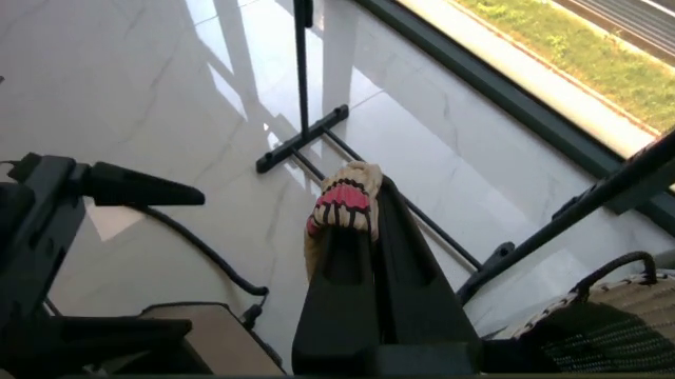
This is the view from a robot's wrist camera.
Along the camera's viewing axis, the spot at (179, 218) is 990 mm out.
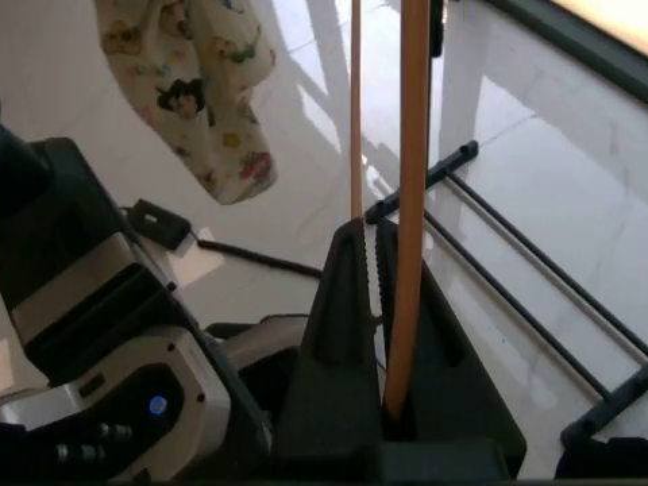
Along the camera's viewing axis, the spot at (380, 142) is 1285 mm out.
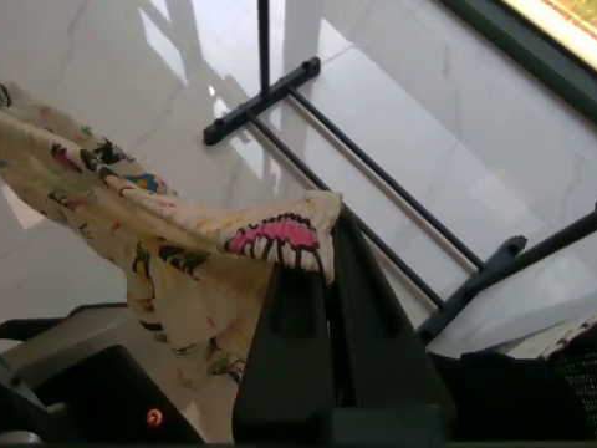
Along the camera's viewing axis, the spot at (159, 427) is 600 mm out.
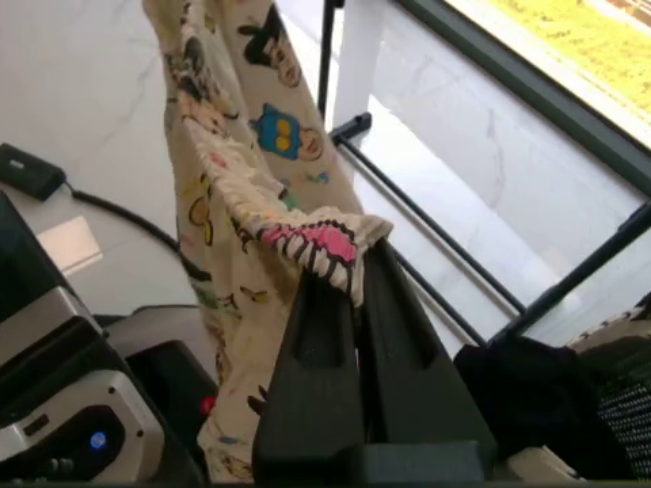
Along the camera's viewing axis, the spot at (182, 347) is 747 mm out.
